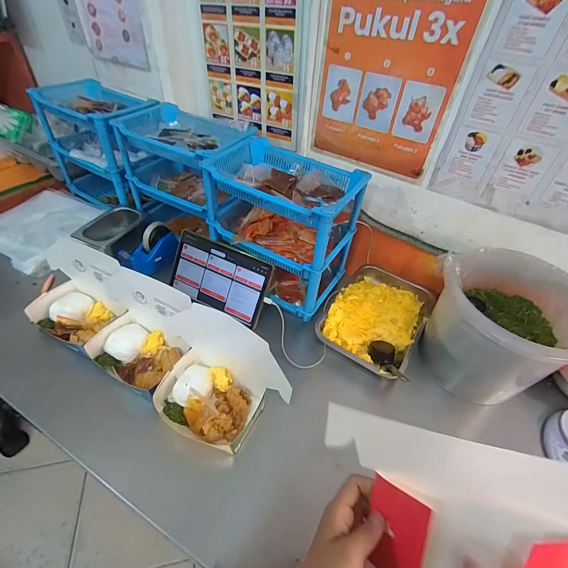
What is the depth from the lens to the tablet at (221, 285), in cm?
76.9
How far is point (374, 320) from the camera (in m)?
0.75
